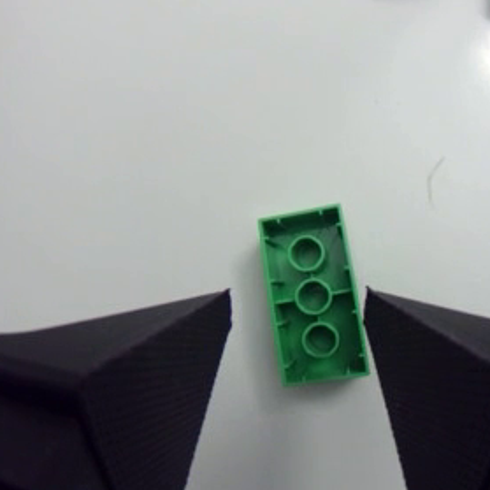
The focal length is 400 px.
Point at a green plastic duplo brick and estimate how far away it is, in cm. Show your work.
Position in the image: (309, 283)
Edges: (299, 212), (325, 379)
Size in pixels = sqrt((325 - 299)^2 + (379 - 212)^2) = 169 px
True size ≈ 6.3 cm
Distance = focal length * true size / size in pixels = 400 * 6.3 / 169 = 14.9 cm
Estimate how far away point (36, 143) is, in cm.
21.0
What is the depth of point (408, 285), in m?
0.156
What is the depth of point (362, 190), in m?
0.169
